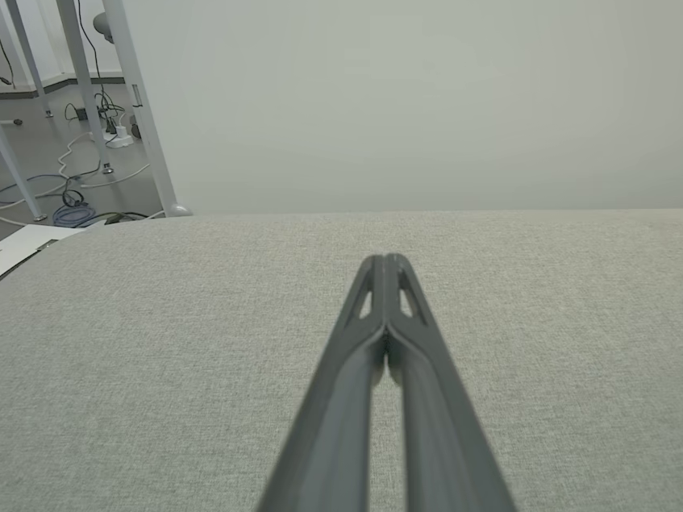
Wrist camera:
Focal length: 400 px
> Depth reading at the point at x=73, y=441?
about 9.4 inches
> Depth reading at the point at x=452, y=73?
about 22.4 inches
> Depth reading at the point at x=176, y=81?
about 24.0 inches
> Depth reading at the point at x=130, y=506?
about 8.2 inches
